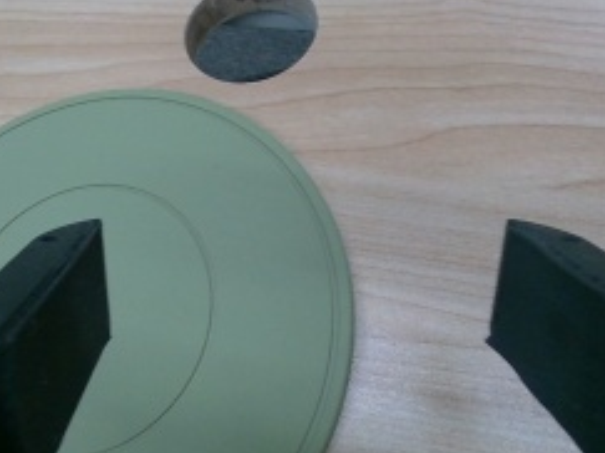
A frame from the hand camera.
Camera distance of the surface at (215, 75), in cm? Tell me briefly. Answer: The camera is 19.5 centimeters from the surface at (215, 75).
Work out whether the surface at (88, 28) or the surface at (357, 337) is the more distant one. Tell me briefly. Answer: That's the surface at (88, 28).
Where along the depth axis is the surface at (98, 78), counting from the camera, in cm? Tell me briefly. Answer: Looks like 19.6 centimeters.
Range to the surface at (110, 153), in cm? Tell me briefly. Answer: Roughly 18.0 centimeters.
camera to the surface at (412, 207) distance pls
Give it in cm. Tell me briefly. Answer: 16.7 centimeters, roughly.
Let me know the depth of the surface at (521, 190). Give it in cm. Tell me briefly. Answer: I'd say 16.6 centimeters.
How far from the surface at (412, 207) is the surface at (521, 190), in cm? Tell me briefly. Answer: 3.2 centimeters or so.
